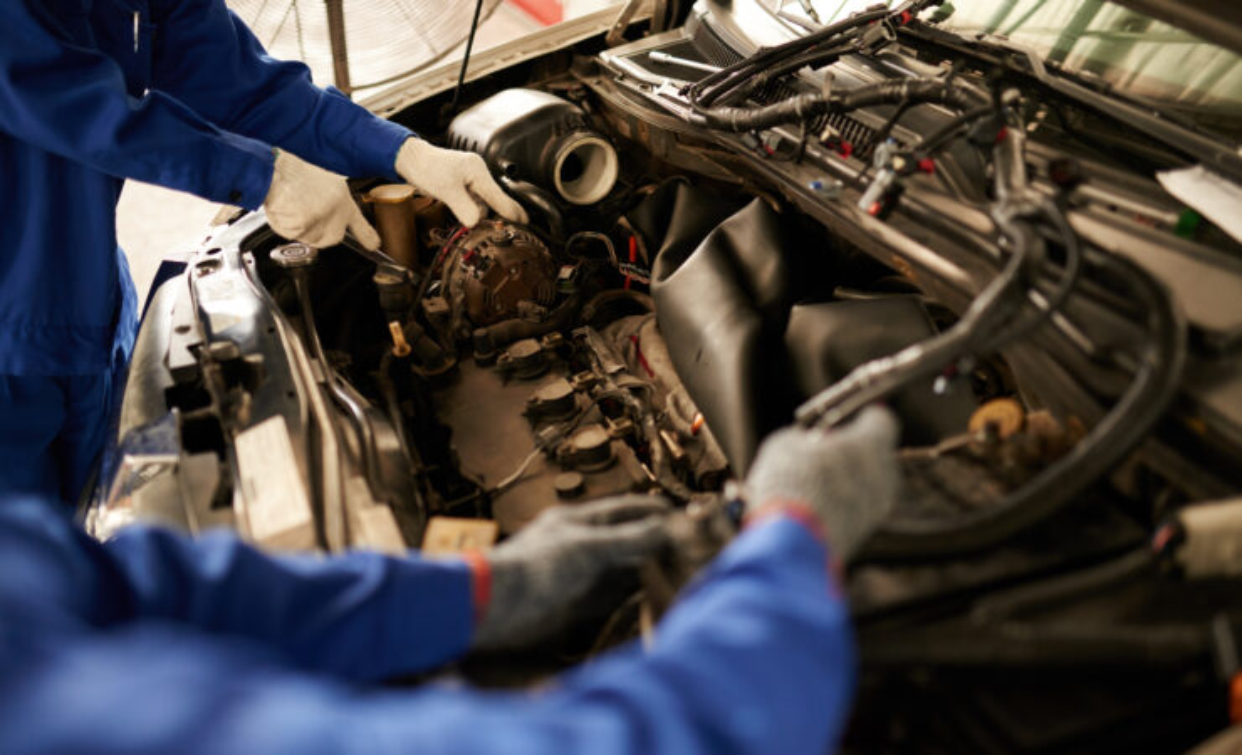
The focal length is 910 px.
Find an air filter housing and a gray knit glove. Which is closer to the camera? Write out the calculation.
Air filter housing: at (539, 143), depth ≈ 127.4 cm
Gray knit glove: at (564, 564), depth ≈ 62.9 cm
Depths: 62.9 < 127.4
Closer to the camera: gray knit glove
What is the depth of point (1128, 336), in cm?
70.9
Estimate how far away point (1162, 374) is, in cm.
62.8
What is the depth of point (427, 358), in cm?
117.0
